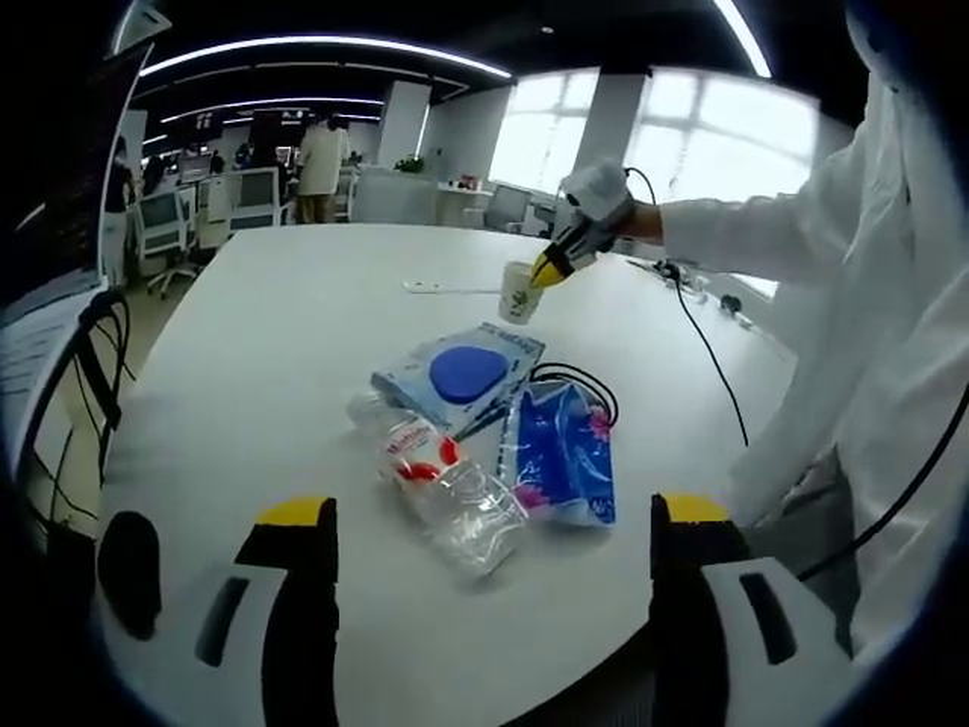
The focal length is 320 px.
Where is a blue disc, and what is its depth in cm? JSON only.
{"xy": [465, 371], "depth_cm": 36.3}
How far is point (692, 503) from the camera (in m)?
0.089
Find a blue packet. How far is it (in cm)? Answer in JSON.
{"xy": [553, 455], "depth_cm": 25.6}
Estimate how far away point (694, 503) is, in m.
0.089
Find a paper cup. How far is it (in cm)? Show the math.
Position in the image: (520, 299)
Endpoints: (517, 323), (525, 263)
Span in the image = √((525 − 517)² + (323 − 263)²) = 61 px
Real span ≈ 9.0 cm
Distance = focal length × real span ÷ span in the image = 320 × 9.0 ÷ 61 = 47.2 cm
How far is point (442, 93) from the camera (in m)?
4.593
